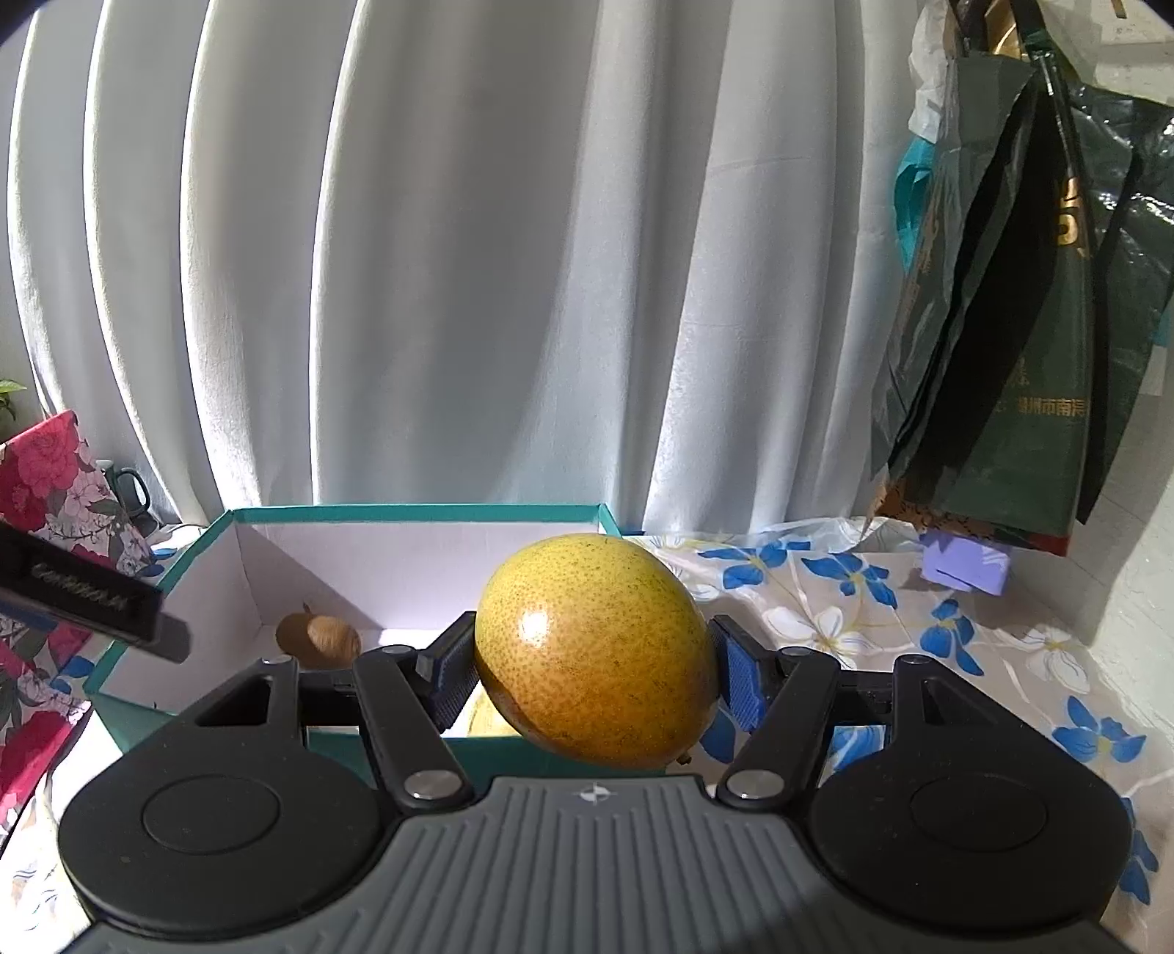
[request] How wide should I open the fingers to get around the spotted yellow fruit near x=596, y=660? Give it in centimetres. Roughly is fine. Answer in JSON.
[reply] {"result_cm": 5}
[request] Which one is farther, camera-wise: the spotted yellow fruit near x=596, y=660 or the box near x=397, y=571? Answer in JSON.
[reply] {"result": "box"}
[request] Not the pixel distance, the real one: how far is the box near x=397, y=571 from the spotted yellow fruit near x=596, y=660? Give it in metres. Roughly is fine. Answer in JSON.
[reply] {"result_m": 0.31}
